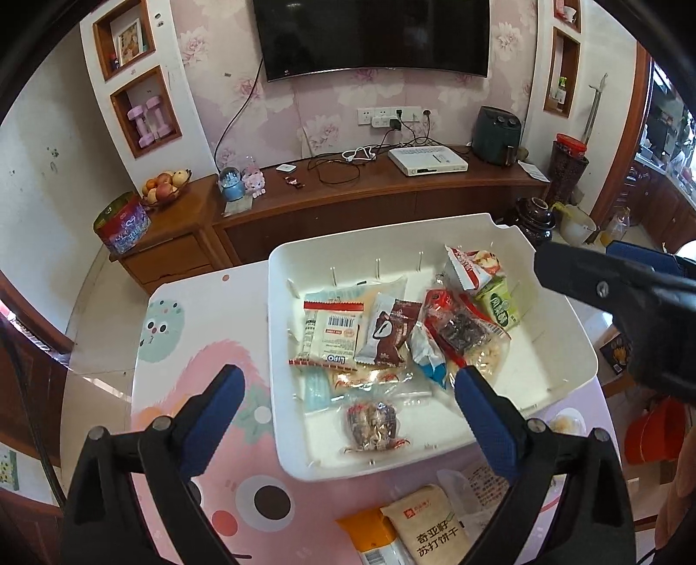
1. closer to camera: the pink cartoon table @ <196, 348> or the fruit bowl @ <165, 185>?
pink cartoon table
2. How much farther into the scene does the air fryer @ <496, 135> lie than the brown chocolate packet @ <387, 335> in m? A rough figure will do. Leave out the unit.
0.75
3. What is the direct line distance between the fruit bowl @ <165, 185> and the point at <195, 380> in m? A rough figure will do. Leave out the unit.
0.97
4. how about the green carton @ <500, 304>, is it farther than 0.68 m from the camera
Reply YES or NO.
NO
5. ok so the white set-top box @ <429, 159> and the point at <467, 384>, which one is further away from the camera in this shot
white set-top box @ <429, 159>
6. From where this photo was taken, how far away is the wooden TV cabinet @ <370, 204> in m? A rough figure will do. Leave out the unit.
1.08
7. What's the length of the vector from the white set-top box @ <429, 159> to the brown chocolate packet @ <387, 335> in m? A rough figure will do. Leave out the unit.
1.12
